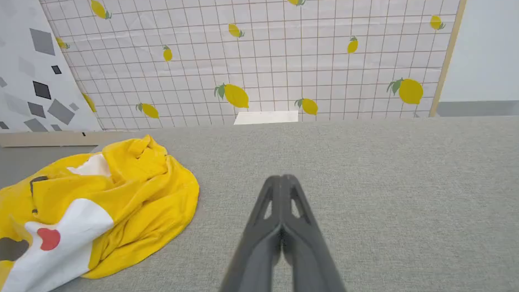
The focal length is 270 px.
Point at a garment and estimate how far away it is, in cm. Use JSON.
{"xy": [71, 225], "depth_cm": 20.8}
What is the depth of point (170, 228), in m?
0.260
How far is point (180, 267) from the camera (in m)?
0.241
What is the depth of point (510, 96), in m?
1.060
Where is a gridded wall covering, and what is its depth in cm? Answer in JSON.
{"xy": [202, 47], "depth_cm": 85.0}
